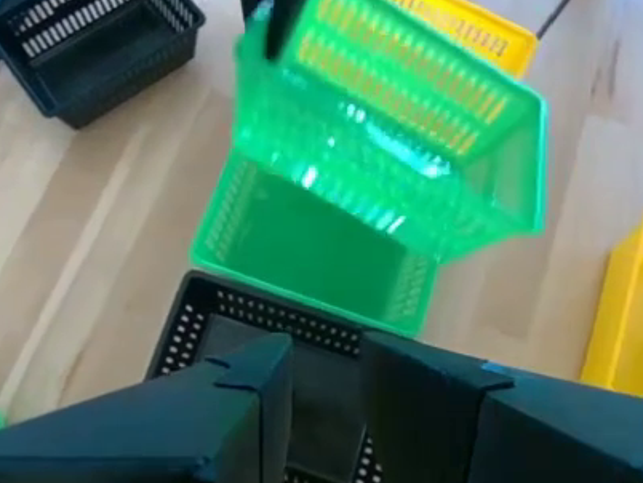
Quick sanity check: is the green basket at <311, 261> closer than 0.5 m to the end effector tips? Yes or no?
Yes.
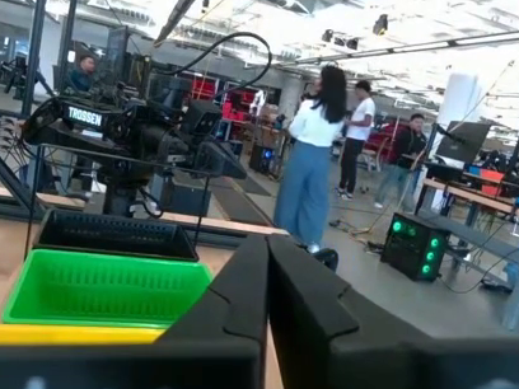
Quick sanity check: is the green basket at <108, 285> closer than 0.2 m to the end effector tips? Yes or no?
No.
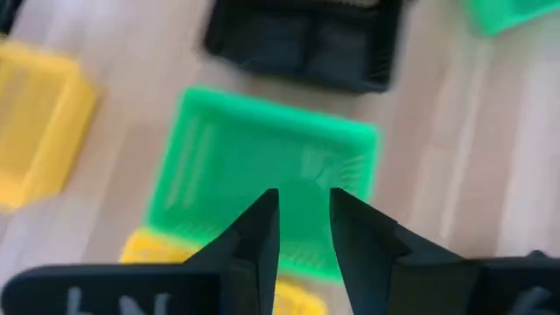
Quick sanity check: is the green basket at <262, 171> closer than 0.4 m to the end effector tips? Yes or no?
Yes.
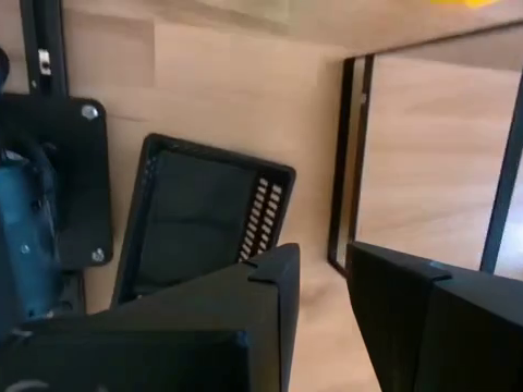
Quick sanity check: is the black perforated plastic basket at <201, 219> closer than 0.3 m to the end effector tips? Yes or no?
Yes.
